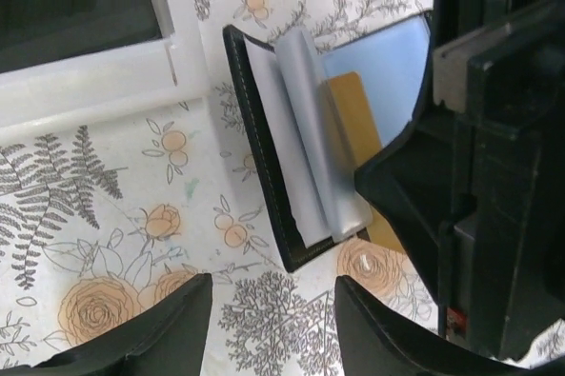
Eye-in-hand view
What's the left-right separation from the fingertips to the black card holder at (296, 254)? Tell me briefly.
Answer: Best guess: 0.9 centimetres to the right.
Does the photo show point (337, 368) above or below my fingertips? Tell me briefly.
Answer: In the photo, point (337, 368) is below the fingertips.
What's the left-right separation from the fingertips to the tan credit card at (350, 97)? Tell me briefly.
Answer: Best guess: 3.0 centimetres to the right.
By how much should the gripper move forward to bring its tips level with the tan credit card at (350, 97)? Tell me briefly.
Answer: Roughly 6.6 centimetres ahead of the tips.
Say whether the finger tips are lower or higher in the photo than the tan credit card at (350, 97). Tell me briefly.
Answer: The finger tips are lower in the photo.
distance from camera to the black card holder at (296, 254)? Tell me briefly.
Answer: The depth is 17.0 centimetres.
